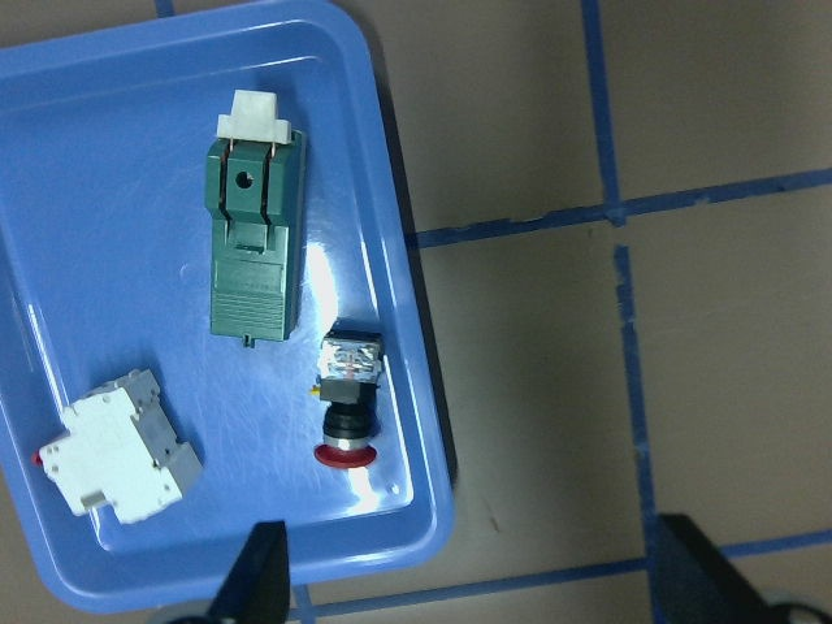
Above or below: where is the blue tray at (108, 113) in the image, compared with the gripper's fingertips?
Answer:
above
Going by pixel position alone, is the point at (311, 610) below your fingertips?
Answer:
yes
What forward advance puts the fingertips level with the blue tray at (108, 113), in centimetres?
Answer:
20.3cm
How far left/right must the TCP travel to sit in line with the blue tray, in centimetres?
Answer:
19.3cm left
